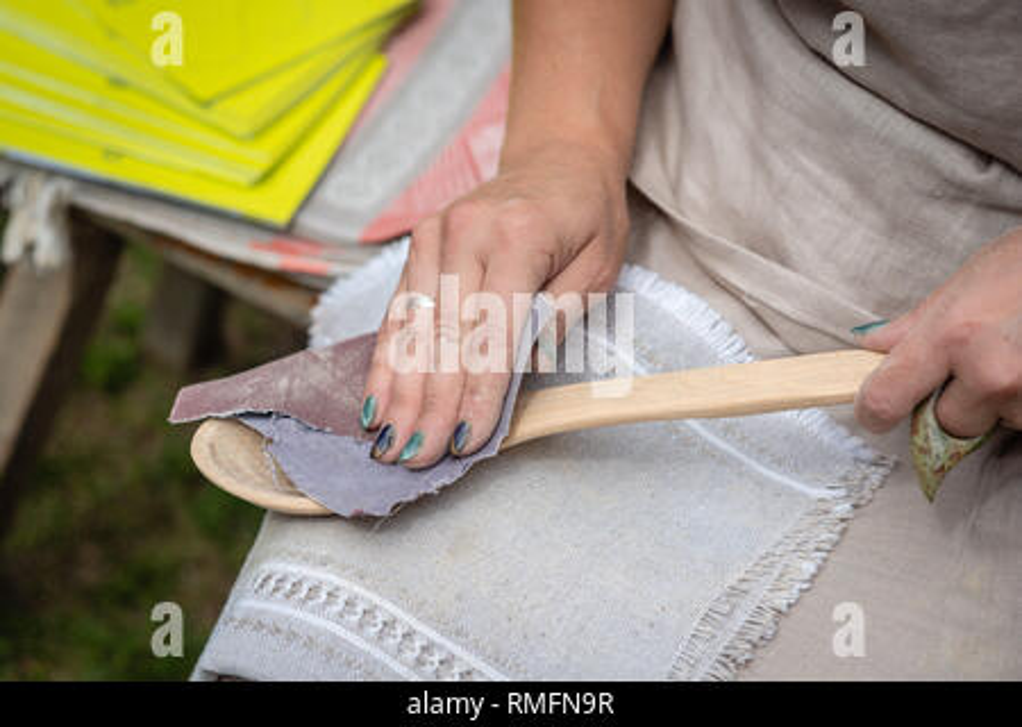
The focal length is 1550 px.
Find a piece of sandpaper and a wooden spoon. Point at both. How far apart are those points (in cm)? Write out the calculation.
Piece of sandpaper: pixel (330, 425), depth: about 68.3 cm
Wooden spoon: pixel (573, 412), depth: about 67.3 cm
Offset across the image: about 10.7 cm
Depth offset = 68.3 - 67.3 = 1.0 cm
Total distance = sqrt(offset across the image^2 + depth offset^2) = sqrt(10.7^2 + 1.0^2) = 10.7 cm
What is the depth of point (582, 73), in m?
0.774
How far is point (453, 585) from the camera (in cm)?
64.6
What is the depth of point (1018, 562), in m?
0.664
